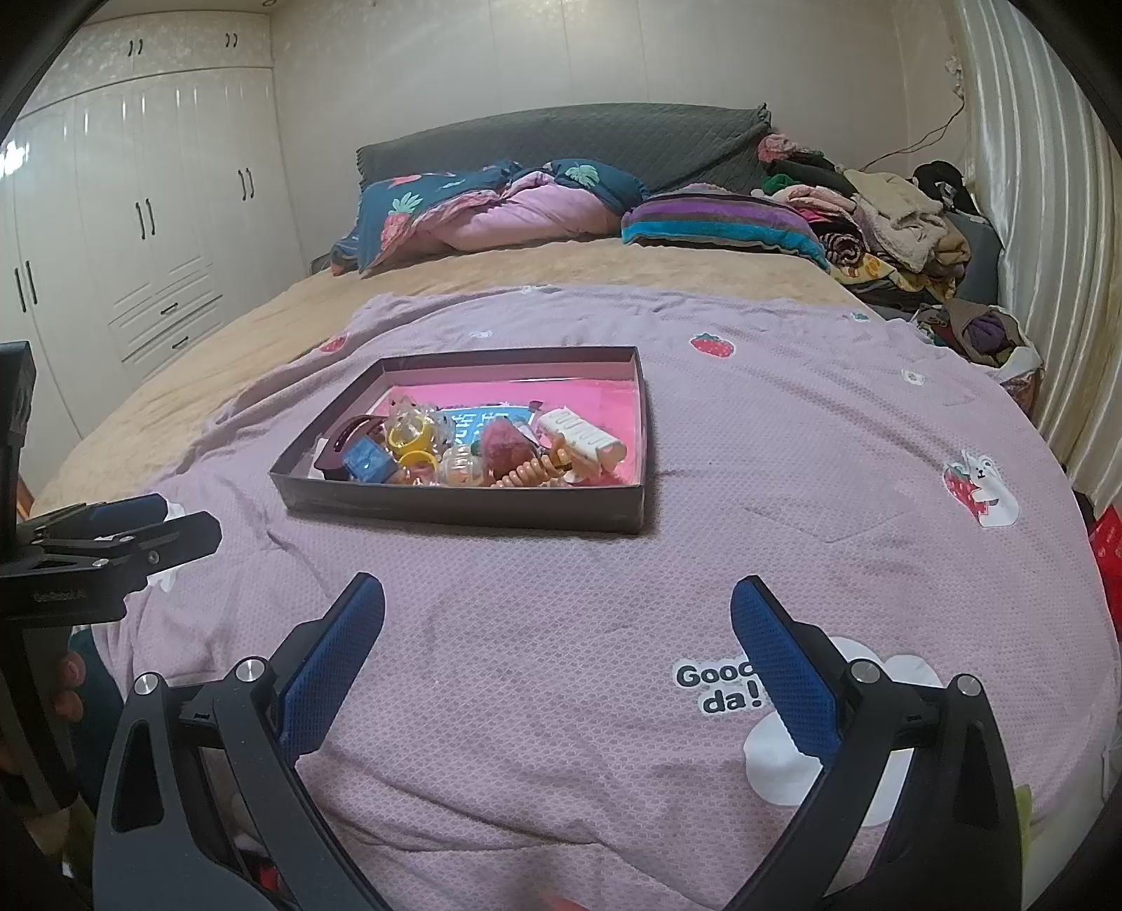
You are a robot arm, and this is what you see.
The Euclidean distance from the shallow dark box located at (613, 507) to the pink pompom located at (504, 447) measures 3.4 inches.
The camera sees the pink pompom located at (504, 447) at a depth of 11.6 inches.
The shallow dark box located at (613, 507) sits 10.7 inches from the camera.
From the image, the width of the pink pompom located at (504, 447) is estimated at 1.2 inches.
